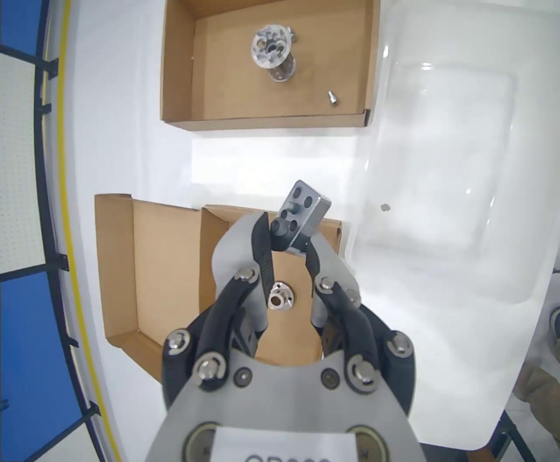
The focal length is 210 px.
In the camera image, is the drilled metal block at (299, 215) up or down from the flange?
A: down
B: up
B: up
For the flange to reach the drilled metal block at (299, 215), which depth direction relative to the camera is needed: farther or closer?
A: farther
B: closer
B: closer
